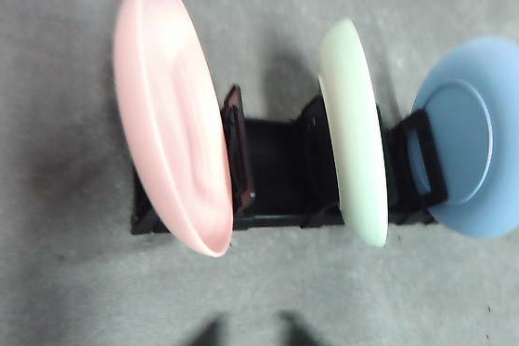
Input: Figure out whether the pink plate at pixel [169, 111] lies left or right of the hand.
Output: left
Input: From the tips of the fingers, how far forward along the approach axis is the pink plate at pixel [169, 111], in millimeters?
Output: ~231 millimeters
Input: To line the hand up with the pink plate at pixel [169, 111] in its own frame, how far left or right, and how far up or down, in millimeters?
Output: 66 millimeters left, then 38 millimeters up
